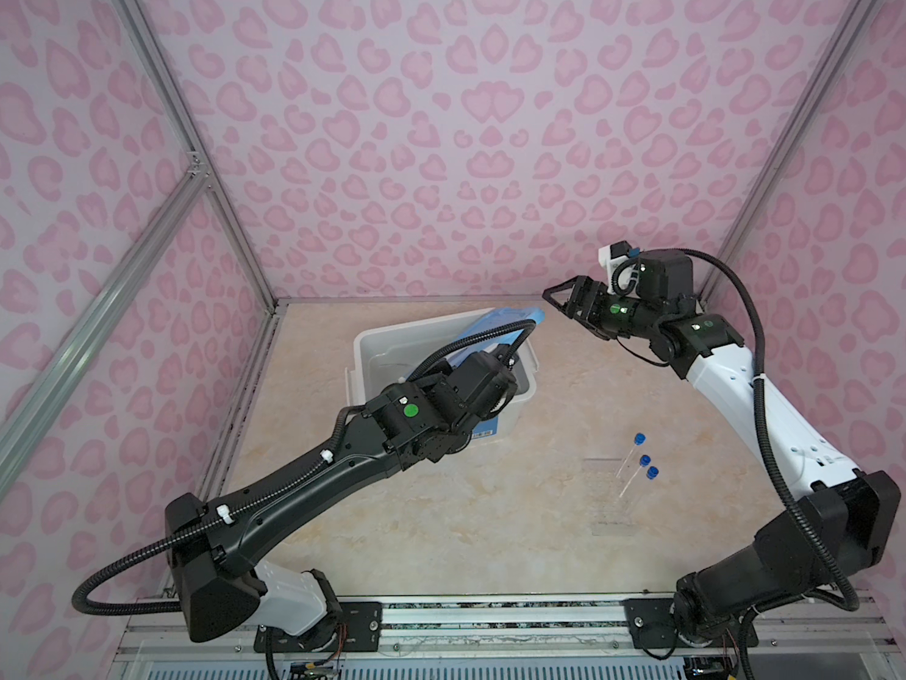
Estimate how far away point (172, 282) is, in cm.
88.8
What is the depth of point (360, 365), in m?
0.887
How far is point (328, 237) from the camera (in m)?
1.117
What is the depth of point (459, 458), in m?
0.941
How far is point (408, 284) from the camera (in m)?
1.238
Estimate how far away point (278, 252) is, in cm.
114.6
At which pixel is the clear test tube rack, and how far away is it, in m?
(622, 519), 0.858 m
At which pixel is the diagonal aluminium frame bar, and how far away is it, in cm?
(133, 265), 73.7 cm
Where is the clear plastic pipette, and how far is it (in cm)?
(444, 472), 92.3 cm
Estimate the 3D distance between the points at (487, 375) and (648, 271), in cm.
27.5
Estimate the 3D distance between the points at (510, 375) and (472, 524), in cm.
44.2
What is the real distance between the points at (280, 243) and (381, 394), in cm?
79.3
